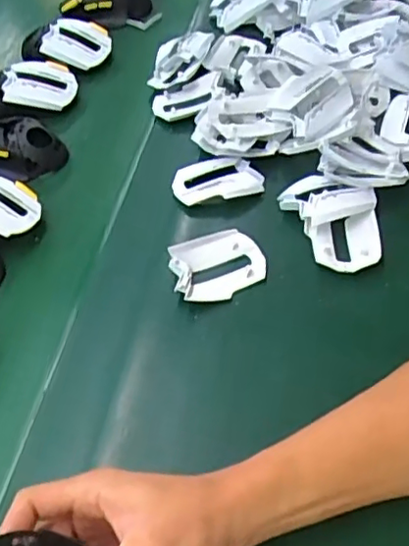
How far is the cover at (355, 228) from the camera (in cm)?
53.8
